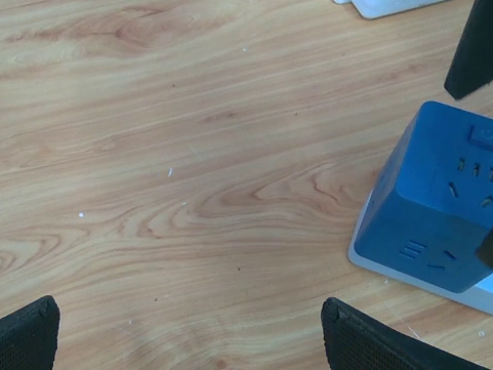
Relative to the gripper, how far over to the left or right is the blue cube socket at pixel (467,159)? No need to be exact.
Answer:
Right 12 cm.
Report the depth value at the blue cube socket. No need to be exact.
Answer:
19 cm.
